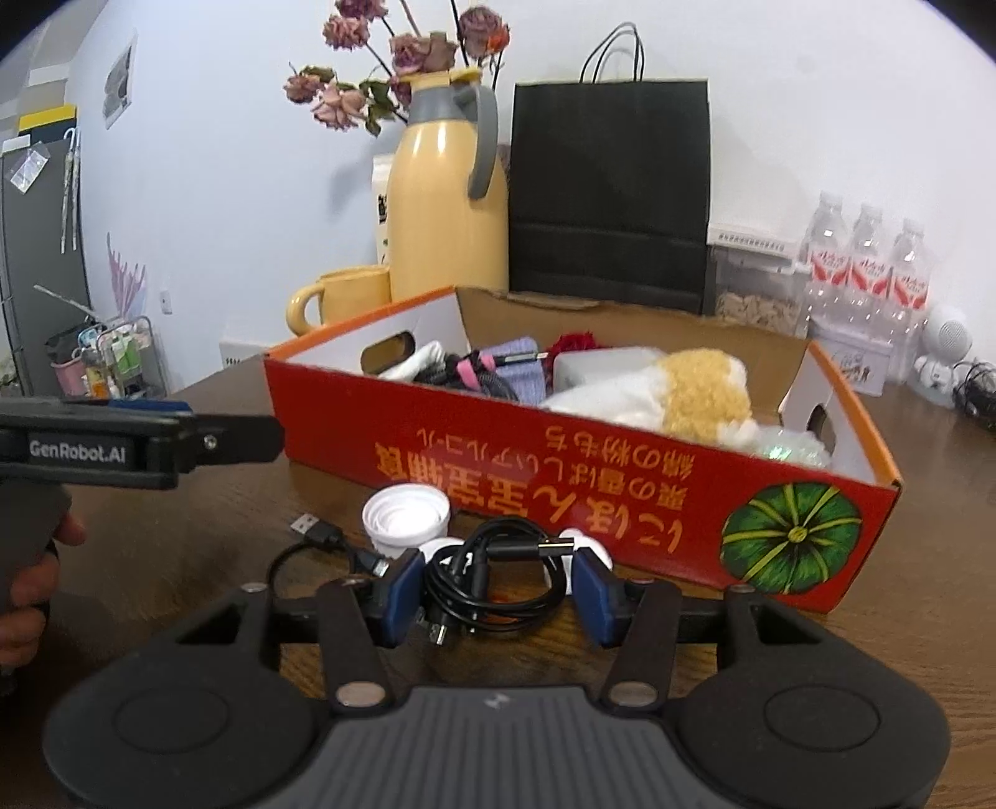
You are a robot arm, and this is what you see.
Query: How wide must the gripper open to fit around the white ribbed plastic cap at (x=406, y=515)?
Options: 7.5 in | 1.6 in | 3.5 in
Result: 1.6 in
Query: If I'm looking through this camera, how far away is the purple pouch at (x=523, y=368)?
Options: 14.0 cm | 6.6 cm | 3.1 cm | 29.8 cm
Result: 29.8 cm
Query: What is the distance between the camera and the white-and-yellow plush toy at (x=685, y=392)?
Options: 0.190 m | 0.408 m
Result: 0.190 m
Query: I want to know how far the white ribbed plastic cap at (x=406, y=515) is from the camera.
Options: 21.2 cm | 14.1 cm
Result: 21.2 cm
